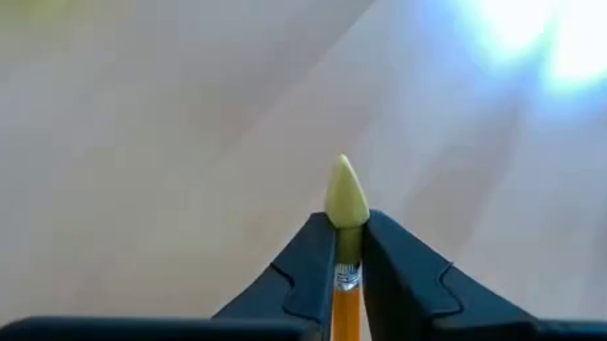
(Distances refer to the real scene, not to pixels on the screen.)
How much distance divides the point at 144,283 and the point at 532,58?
0.34 metres

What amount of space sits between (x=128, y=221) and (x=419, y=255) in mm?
149

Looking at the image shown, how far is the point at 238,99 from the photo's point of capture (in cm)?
23.2

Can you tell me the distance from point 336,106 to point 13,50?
0.17 meters

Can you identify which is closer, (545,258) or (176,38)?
(176,38)

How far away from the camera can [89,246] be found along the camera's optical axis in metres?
0.18

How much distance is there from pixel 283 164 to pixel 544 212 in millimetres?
197

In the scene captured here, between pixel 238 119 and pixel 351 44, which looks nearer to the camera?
pixel 238 119

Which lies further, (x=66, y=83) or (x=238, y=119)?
(x=238, y=119)

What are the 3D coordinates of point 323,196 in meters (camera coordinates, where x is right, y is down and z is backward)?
(0.011, 0.014, -0.237)

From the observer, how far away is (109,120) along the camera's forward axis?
0.20 m

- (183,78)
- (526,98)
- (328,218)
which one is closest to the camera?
(328,218)

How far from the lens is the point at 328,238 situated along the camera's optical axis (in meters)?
0.09

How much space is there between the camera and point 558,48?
14.90 inches

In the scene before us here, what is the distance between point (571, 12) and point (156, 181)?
41.4 cm

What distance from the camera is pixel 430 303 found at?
0.06 metres

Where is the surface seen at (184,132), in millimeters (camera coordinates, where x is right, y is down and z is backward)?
(-60, -19, -213)

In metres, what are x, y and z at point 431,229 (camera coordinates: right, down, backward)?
(0.077, 0.035, -0.261)

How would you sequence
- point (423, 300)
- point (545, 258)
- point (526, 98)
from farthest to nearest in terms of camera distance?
point (526, 98) → point (545, 258) → point (423, 300)

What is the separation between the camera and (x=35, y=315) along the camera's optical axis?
16.5 cm

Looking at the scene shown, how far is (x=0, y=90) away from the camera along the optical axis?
0.18m

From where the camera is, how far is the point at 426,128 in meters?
0.28

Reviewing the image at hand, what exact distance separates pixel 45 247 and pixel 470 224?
234 mm
